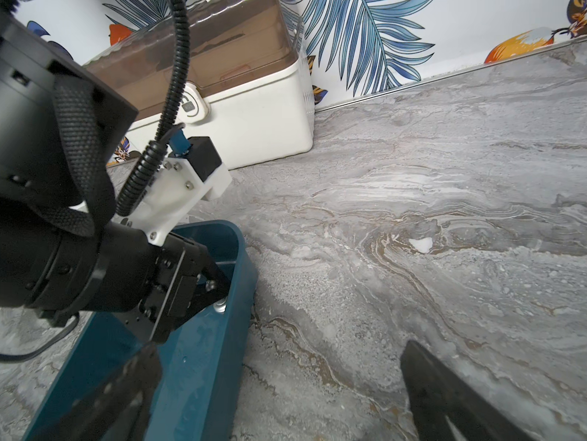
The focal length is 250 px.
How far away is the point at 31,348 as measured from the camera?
1.104 ft

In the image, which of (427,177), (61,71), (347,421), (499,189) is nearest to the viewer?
(61,71)

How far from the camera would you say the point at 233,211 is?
0.39 metres

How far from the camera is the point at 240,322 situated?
22.8 centimetres

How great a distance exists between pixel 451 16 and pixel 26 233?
23.09 inches

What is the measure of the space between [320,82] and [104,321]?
508 mm

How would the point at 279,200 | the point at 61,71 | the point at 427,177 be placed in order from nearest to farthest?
1. the point at 61,71
2. the point at 427,177
3. the point at 279,200

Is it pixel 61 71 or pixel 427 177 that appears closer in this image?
pixel 61 71

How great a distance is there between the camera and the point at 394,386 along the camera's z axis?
198 mm

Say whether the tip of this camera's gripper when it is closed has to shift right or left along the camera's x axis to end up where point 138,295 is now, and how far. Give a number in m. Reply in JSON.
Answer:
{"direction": "left", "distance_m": 0.114}

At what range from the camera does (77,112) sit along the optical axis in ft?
0.35

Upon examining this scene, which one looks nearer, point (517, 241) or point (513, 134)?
point (517, 241)

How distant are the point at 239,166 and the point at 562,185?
42.1 centimetres

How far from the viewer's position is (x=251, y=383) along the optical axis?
22.9cm

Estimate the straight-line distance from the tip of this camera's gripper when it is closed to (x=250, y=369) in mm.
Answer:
170

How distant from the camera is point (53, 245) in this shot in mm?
138

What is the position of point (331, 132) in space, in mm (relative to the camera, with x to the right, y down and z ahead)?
(66, -145, 438)

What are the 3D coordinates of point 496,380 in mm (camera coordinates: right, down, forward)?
(144, 106, 184)

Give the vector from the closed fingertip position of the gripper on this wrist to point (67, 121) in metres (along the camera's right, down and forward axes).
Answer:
(-0.097, -0.090, 0.008)

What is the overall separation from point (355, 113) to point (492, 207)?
0.27 meters

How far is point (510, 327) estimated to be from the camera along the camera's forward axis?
20.0 cm

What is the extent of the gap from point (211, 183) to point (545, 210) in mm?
323

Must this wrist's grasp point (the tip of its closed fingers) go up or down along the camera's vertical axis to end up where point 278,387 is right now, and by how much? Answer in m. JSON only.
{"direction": "down", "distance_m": 0.090}

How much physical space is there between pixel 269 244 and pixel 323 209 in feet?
0.28

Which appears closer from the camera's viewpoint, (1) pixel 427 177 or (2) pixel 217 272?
(2) pixel 217 272

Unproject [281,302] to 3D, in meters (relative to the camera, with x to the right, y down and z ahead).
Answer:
(-0.014, 0.083, 0.271)

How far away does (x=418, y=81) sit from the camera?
0.47 meters
